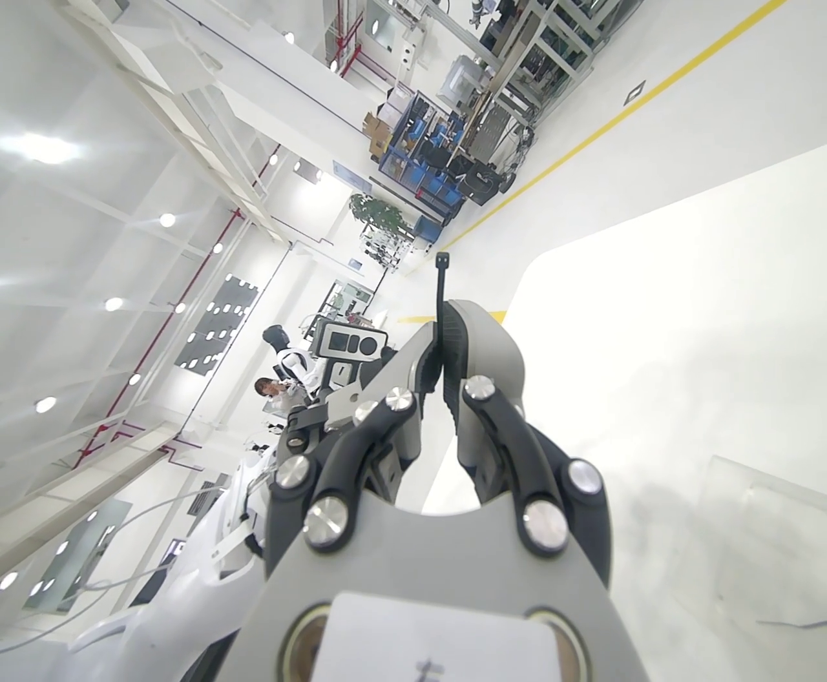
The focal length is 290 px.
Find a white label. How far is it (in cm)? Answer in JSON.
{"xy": [375, 638], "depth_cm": 4.4}
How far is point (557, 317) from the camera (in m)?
0.462
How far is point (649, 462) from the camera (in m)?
0.254
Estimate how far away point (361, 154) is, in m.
4.063
